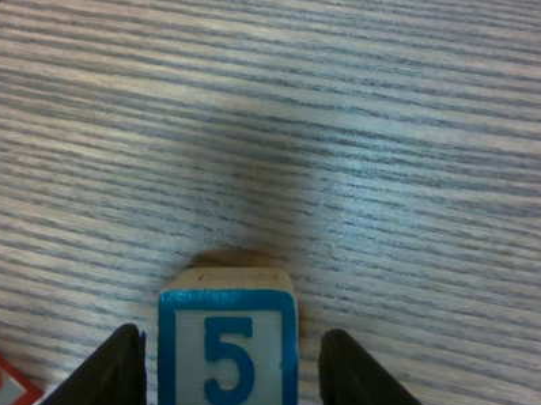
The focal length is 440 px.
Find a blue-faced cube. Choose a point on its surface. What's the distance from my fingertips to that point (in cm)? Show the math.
Where the fingertips would meet: pixel (242, 350), depth ≈ 9.5 cm
Blue-faced cube: pixel (227, 355), depth ≈ 8.9 cm
Ahead = object depth − fingertip depth = 8.9 − 9.5 = -0.6 cm
Right of the fingertips ≈ -0.3 cm
Down from the fingertips ≈ -0.1 cm
Distance = √(ahead² + right² + down²) = √((-0.6)² + (-0.3)² + (-0.1)²) = 0.7 cm
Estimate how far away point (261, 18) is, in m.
0.127
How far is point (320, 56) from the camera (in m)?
0.126
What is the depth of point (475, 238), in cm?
12.2
